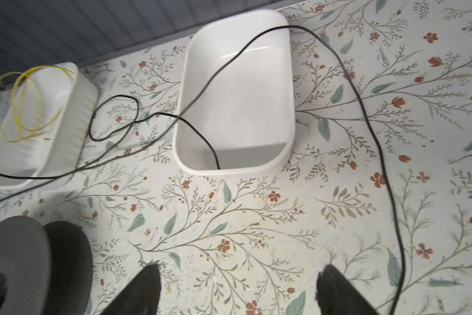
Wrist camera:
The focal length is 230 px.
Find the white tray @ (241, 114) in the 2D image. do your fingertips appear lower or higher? Lower.
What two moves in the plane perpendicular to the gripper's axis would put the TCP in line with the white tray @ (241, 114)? Right: 0.3 inches and down: 1.3 inches.
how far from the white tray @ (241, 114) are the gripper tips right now Around 11.4 inches.
